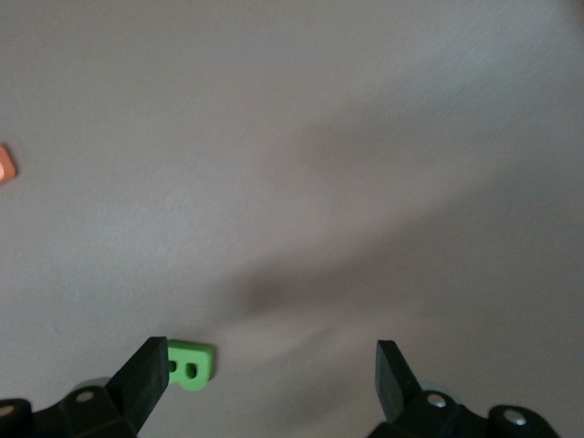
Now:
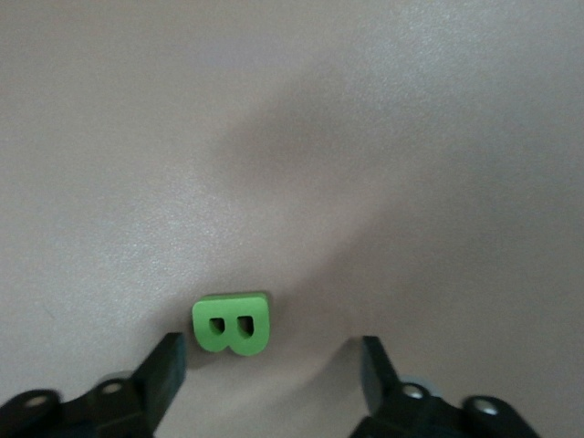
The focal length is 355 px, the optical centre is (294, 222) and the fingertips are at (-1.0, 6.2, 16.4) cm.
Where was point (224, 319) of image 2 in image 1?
[177, 362]
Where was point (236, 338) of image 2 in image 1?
[184, 377]
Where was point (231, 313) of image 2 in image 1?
[182, 359]
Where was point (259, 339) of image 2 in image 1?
[200, 381]
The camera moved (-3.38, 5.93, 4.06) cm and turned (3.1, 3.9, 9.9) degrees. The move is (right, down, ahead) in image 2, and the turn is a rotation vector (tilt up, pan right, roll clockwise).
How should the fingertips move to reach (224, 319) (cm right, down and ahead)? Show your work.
Same point in image 1: (177, 362)
Lens distortion: small
With the camera's turn undone = (177, 362) rotated by (-3.1, -3.9, -9.9) degrees = (175, 409)
Disparity in y = 409 - 319 = 90 px
Pixels from centre = 409 - 222 = 187 px
Depth = (focal length × move down - pixels from centre × move ahead) / disparity = (355 × 5.93 - 187 × 4.06) / 90 = (2105.15 - 759.22) / 90 = 1345.93 / 90 = 15.0 cm
Right of the camera = (x - centre x) × depth / focal length = (224 - 294) × 15.0 / 355 = -3.0 cm
Down from the camera = (y - centre y) × depth / focal length = (319 - 222) × 15.0 / 355 = 4.1 cm
Offset = (right, down, depth) - fingertips = (-3.0, 4.1, 15.0) - (-1.0, 6.2, 16.4) = (-2.0, -2.1, -1.4) cm
Would closing now pinch that exact spot? no
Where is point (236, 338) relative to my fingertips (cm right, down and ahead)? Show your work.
Same point in image 1: (184, 377)
Lens distortion: small
With the camera's turn undone = (184, 377) rotated by (-3.1, -3.9, -9.9) degrees = (185, 424)
Disparity in y = 424 - 338 = 86 px
Pixels from centre = 424 - 222 = 202 px
Depth = (focal length × move down - pixels from centre × move ahead) / disparity = (355 × 5.93 - 202 × 4.06) / 86 = (2105.15 - 820.12) / 86 = 1285.03 / 86 = 14.9 cm
Right of the camera = (x - centre x) × depth / focal length = (236 - 294) × 14.9 / 355 = -2.4 cm
Down from the camera = (y - centre y) × depth / focal length = (338 - 222) × 14.9 / 355 = 4.9 cm
Offset = (right, down, depth) - fingertips = (-2.4, 4.9, 14.9) - (-1.0, 6.2, 16.4) = (-1.4, -1.3, -1.5) cm
Would closing now pinch that exact spot? maybe
